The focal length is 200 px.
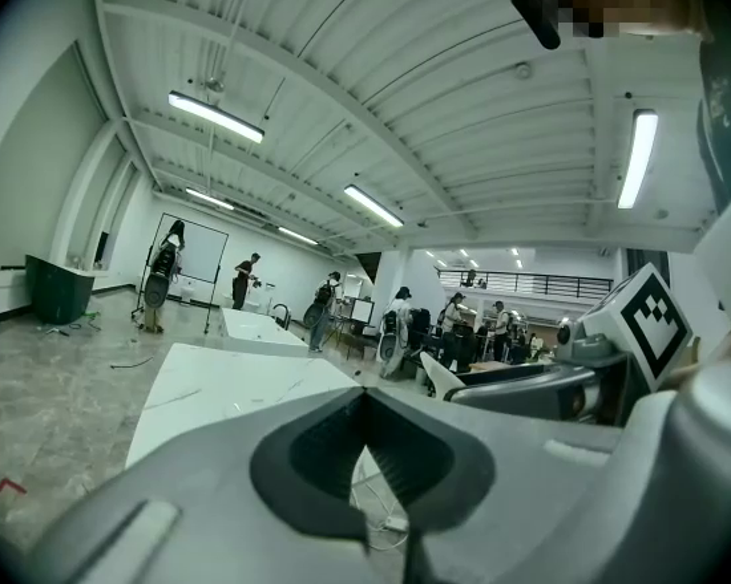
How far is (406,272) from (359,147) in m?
2.854

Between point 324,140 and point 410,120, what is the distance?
1052mm

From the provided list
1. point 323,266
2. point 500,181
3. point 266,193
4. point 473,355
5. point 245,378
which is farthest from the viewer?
point 323,266

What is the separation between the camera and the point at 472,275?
5129mm

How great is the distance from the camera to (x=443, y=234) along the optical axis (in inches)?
145.57

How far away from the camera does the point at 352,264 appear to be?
206.74 inches

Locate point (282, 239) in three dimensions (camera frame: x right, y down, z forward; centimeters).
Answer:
(-210.6, -133.1, 475.9)

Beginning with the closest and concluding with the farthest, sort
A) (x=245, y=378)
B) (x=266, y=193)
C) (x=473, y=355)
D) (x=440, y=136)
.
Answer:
(x=245, y=378) → (x=440, y=136) → (x=473, y=355) → (x=266, y=193)

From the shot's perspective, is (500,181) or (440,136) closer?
(440,136)

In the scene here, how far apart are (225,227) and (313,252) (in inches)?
89.98

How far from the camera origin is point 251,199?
388.5 centimetres

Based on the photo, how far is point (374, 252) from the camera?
4.875 meters

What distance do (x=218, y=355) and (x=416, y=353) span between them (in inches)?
132.74

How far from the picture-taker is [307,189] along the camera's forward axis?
10.325 ft

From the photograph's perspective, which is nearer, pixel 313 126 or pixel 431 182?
pixel 313 126

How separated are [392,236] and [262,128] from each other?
330.8 cm

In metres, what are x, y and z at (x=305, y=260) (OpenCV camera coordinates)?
(-1.516, -0.783, 4.858)

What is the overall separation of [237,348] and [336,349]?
285.9 cm

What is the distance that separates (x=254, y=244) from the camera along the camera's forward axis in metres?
4.434

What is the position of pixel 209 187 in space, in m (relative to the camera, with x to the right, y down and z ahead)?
(-3.253, -2.168, 3.236)

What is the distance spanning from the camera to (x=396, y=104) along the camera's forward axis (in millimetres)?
1400

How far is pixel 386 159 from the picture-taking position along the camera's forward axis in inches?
87.25

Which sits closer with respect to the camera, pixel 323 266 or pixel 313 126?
pixel 313 126
